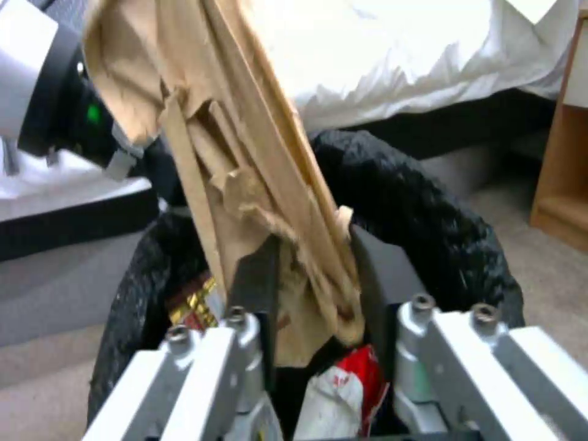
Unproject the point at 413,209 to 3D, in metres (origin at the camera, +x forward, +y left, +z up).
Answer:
(0.224, -0.089, 0.005)

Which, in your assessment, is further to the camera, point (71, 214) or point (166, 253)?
point (71, 214)

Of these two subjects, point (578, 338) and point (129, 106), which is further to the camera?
point (578, 338)

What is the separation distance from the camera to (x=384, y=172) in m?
0.232

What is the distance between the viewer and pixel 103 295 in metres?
0.683

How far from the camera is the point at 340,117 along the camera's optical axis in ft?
2.022

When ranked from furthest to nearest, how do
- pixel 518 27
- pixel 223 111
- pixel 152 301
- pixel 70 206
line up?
pixel 518 27 > pixel 70 206 > pixel 152 301 > pixel 223 111

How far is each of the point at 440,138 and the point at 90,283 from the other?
886 millimetres

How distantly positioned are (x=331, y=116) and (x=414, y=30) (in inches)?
8.56

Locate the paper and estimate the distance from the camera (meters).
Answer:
(256, 184), 0.119 meters

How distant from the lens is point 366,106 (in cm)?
62.1

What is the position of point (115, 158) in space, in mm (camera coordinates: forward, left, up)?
(210, 125, 31)

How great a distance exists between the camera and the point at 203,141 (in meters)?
0.120

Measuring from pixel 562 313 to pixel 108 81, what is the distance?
854 mm

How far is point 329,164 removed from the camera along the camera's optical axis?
0.266m

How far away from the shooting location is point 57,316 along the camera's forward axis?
683 millimetres

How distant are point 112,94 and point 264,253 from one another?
83 mm

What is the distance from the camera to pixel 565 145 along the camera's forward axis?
813mm
